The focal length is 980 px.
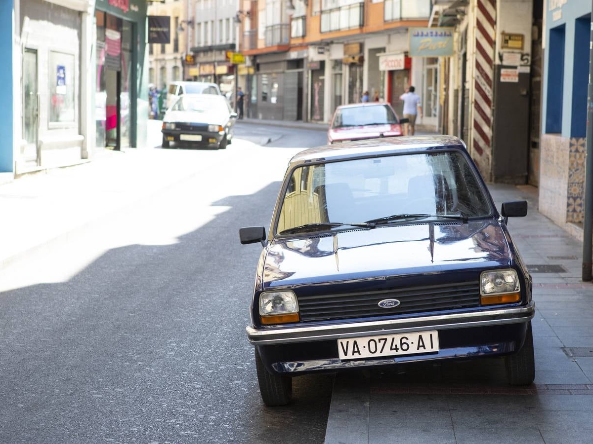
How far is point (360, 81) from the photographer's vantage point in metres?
53.9

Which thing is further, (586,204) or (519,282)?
(586,204)

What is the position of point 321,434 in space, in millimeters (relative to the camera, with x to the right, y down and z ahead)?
(136, 1137, 5213)

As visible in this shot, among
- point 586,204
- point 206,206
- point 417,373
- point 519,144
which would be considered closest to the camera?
point 417,373

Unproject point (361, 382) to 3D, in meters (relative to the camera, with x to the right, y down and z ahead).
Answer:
(0.40, 0.98, 5.95)

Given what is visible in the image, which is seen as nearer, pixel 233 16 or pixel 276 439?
pixel 276 439

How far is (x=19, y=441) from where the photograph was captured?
201 inches

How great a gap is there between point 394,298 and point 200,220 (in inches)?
377

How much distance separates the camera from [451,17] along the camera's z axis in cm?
3053

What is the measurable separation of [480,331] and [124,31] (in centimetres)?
2548

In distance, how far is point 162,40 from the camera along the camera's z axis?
30979 mm

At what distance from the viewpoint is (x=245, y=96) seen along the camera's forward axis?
73.9 metres

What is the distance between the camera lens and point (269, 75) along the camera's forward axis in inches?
2752

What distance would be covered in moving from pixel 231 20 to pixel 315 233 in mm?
73537

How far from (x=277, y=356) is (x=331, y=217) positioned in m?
1.16

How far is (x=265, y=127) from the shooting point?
5407cm

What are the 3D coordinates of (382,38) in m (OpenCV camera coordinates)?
(4.51, -9.61, 51.08)

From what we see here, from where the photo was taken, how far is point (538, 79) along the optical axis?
1909cm

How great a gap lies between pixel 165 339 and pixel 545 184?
8.68m

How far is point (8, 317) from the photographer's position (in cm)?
823

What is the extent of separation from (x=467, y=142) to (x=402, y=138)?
17.9 meters

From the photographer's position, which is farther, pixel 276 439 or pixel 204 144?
pixel 204 144

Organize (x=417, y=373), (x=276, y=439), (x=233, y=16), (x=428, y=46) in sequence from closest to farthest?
(x=276, y=439), (x=417, y=373), (x=428, y=46), (x=233, y=16)
